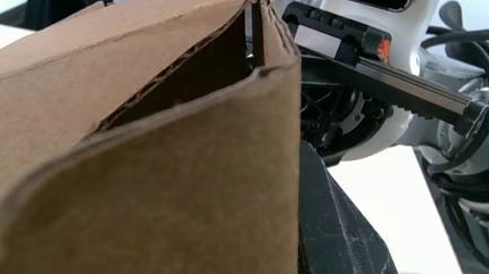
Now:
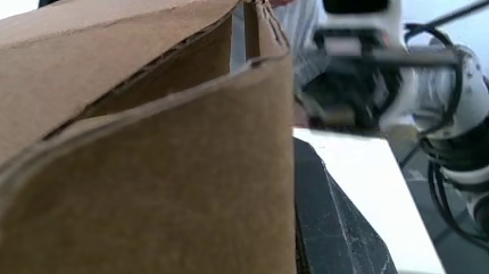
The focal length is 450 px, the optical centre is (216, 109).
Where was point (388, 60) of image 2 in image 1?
moved
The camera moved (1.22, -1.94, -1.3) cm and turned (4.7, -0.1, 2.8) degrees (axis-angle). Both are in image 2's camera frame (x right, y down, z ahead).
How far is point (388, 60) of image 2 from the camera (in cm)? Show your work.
Match in image 1: it moved, so can't triangulate
Depth ≈ 23.2 cm
